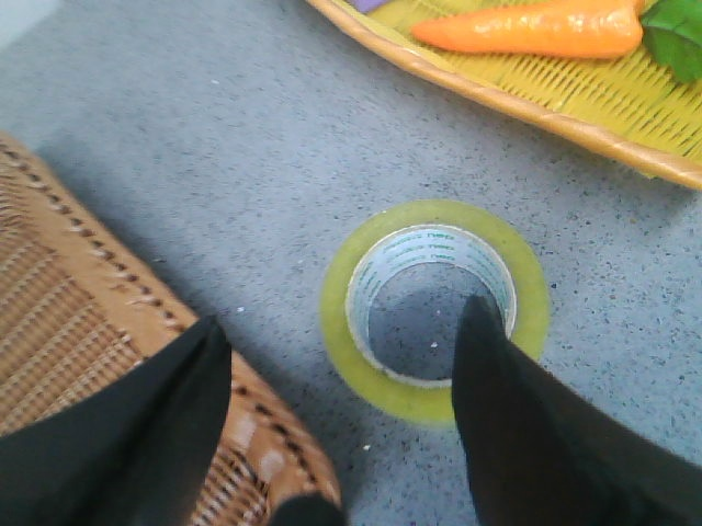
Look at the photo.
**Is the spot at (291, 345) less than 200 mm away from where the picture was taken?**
No

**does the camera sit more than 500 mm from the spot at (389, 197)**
No

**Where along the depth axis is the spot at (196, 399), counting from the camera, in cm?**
~9.6 cm

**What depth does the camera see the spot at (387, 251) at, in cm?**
~28.8 cm

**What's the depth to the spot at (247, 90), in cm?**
~40.3 cm

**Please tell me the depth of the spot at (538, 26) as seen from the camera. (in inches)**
~12.7 in

